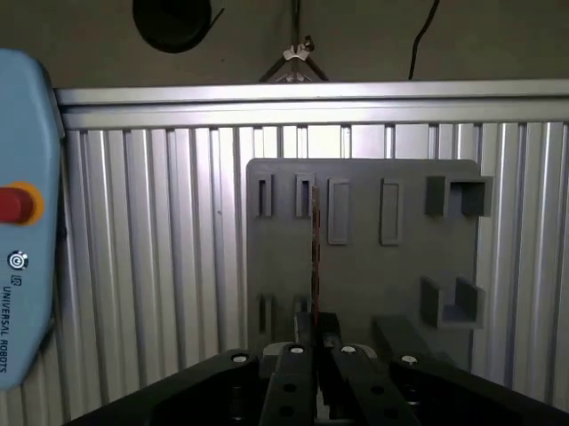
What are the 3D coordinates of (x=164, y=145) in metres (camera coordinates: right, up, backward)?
(-0.110, 0.064, -0.318)

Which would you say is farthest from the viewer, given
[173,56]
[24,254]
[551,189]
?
[173,56]

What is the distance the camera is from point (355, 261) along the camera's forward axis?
31.7 centimetres

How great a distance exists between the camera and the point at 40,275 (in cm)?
29.8

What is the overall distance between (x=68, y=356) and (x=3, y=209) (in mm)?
157

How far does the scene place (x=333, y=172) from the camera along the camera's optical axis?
12.09 inches

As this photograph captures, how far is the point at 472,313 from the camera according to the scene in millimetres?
290

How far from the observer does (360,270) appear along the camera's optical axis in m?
0.32

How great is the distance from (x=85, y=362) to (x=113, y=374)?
0.03 metres

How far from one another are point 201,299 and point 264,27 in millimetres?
1016

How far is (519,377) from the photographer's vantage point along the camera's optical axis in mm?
336

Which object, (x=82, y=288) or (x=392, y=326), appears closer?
(x=392, y=326)

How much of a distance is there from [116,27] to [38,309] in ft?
3.64

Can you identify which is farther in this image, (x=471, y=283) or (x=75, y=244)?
(x=75, y=244)

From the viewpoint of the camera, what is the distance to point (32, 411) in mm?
346

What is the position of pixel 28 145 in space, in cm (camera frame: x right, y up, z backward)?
(-21.0, 5.8, -28.5)

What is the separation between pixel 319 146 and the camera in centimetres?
31.6

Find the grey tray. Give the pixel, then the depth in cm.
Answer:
[373,274], 31.9 cm
